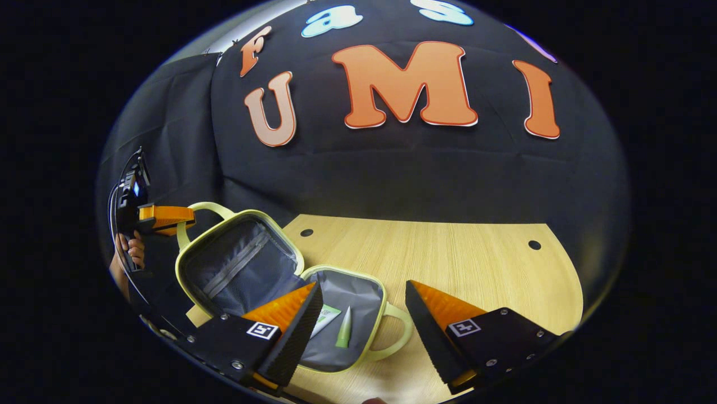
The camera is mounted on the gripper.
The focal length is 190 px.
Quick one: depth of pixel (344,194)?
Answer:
66.1 cm
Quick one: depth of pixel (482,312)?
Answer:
7.5 cm
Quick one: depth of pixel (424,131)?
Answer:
43.2 cm
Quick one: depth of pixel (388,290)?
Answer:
38.5 cm
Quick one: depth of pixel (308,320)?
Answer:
9.7 cm
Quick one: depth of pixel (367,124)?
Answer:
47.0 cm
